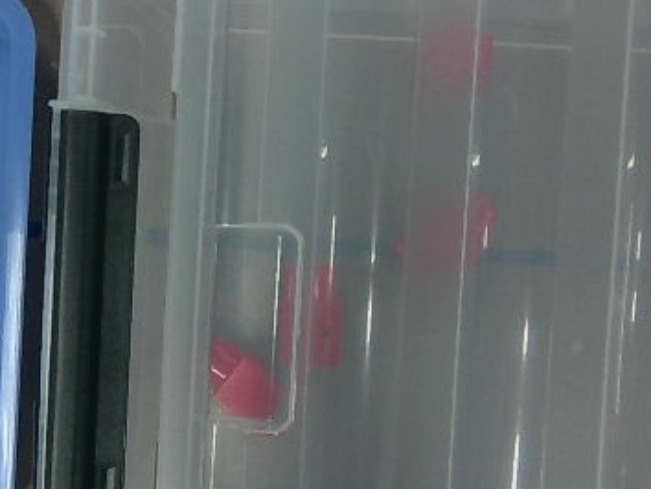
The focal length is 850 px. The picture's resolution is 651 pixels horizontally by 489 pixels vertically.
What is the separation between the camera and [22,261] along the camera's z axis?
1.573 feet

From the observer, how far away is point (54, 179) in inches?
12.91

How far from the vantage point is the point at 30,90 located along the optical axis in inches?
18.49

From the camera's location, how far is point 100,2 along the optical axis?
0.33m

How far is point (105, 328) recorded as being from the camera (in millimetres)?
340

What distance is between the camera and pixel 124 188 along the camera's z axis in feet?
1.12

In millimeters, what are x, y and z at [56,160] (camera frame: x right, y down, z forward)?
(-106, -33, 327)

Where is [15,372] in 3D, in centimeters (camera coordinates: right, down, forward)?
(-17.9, 7.4, 48.3)

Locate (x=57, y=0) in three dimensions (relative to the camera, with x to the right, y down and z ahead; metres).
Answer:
(-0.160, -0.146, 0.494)

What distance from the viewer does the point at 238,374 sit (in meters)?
0.45

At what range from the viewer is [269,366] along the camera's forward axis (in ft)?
1.46

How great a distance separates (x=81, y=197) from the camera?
32.9 centimetres
